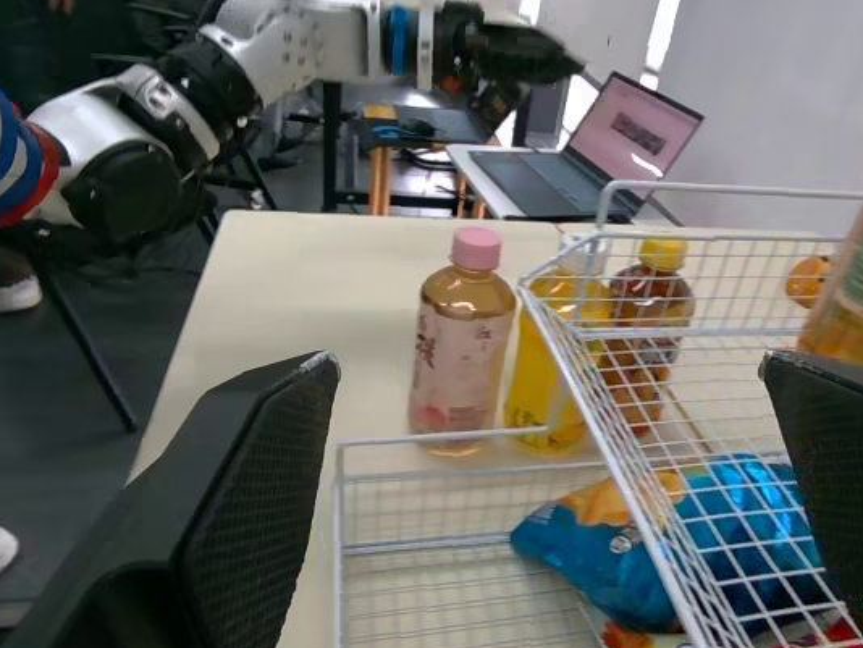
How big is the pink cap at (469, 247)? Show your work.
Actual span ~ 3.0 cm
Edges: (452, 245), (500, 251)
Span in pixels = sqrt((500 - 452)**2 + (251 - 245)**2) = 48 px
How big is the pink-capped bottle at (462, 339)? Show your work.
Actual span ~ 13.6 cm
Edges: (452, 431), (476, 228)
Span in pixels = sqrt((476 - 452)**2 + (431 - 228)**2) = 204 px
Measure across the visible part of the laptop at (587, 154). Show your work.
Actual span ~ 37.9 cm
Edges: (509, 198), (677, 104)
Span in pixels = sqrt((677 - 509)**2 + (198 - 104)**2) = 193 px
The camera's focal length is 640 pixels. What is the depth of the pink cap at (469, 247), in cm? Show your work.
Depth = focal length * actual span / span in pixels = 640 * 3.0 / 48 = 40.0 cm
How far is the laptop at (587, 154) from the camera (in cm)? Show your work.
Depth = focal length * actual span / span in pixels = 640 * 37.9 / 193 = 125.7 cm
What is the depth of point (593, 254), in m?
0.303
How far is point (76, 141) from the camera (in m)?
0.342
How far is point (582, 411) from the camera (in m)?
0.215
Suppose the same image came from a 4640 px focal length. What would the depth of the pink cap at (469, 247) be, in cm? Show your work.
Depth = focal length * actual span / span in pixels = 4640 * 3.0 / 48 = 290.0 cm
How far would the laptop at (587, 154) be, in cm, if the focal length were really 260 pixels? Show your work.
Depth = focal length * actual span / span in pixels = 260 * 37.9 / 193 = 51.1 cm
